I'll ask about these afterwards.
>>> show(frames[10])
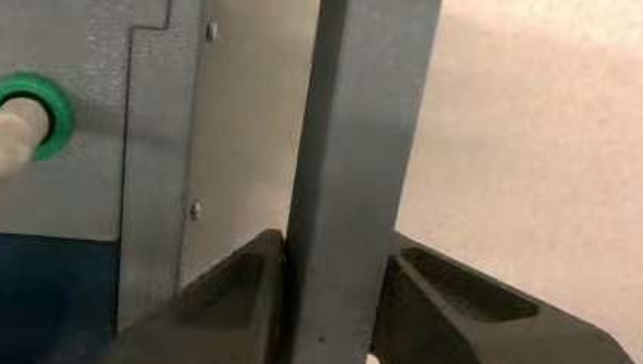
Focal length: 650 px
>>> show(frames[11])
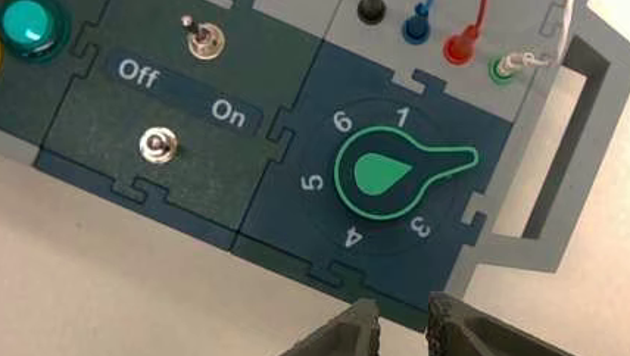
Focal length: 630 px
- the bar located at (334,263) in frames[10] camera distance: 115 millimetres.
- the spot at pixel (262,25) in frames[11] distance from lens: 305 millimetres.
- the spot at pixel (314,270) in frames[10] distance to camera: 115 millimetres.
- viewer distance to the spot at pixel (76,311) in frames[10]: 112 millimetres.
